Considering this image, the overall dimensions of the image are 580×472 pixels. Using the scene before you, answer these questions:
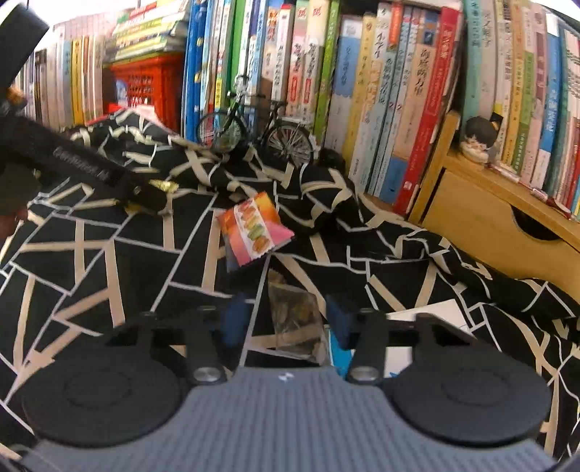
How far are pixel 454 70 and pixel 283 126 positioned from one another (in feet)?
0.67

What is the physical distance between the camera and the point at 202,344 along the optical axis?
0.218 ft

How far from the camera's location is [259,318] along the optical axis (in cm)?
16.9

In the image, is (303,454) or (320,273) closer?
(303,454)

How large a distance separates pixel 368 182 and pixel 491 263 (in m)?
0.17

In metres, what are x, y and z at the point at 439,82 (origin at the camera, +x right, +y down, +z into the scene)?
(0.137, -0.133, 0.187)

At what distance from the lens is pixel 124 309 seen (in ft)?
0.51

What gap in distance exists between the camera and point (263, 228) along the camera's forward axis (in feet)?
0.63

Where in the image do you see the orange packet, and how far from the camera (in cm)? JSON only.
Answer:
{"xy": [253, 226], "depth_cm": 19.5}

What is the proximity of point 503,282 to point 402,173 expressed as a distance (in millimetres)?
163

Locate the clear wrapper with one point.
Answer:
(295, 322)

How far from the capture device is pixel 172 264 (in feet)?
0.64

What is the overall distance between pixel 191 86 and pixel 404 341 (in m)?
0.40

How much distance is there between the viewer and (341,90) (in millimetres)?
288

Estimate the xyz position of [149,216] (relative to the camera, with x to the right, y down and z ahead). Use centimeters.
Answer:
(-13.0, -1.4, 23.4)

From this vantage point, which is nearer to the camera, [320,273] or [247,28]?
[320,273]

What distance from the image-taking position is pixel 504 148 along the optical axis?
214 millimetres

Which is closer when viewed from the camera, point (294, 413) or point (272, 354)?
point (294, 413)

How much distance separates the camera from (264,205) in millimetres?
204
